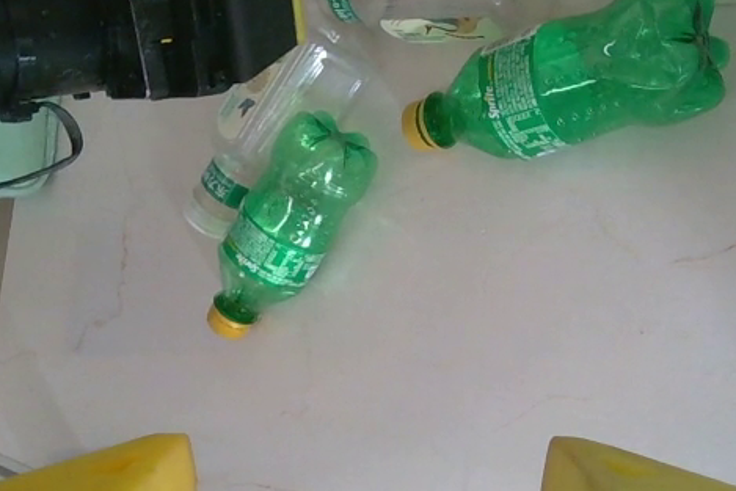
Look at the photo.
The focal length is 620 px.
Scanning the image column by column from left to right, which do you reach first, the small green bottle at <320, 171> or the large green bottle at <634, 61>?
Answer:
the small green bottle
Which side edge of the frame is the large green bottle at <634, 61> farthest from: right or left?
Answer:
left
